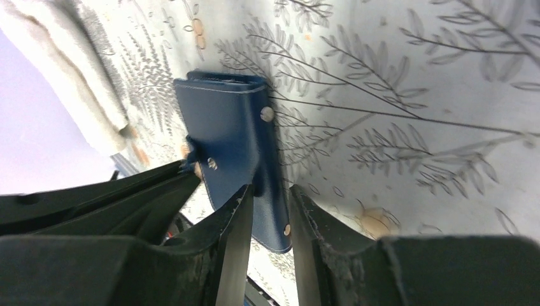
Question: lateral offset of the white towel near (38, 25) from the gripper fingers? A rough figure will do.
Answer: For the white towel: 0.27 m left.

Question: From the fingertips, how far forward (along the gripper axis) is the white towel? A rough figure will do.
Answer: Around 0.24 m to go.

